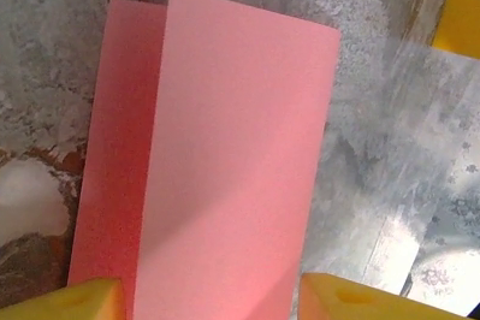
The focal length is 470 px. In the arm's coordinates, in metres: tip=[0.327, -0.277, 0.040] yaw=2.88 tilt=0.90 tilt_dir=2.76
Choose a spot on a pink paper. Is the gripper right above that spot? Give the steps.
Pink paper: at (229, 154)
Where the gripper would land: (189, 287)
Error right in the picture ≈ 0.017 m
Error up in the picture ≈ 0.022 m
Picture right, in the arm's axes = (cos(yaw), sin(yaw)) = (cos(2.88), sin(2.88)) = (-0.966, 0.259)
Picture up, in the arm's axes = (-sin(yaw), cos(yaw)) = (-0.259, -0.966)
Move = error right × picture right + error up × picture up = 0.017 × (-0.966, 0.259) + 0.022 × (-0.259, -0.966) = (-0.022, -0.017) m
New position = tip + move = (0.327, -0.277) + (-0.022, -0.017) = (0.305, -0.294) m
Distance to move = √((-0.022)² + (-0.017)²) = 0.028 m
Lined up (within 0.02 m)? 0.028 ≥ 0.02, so no
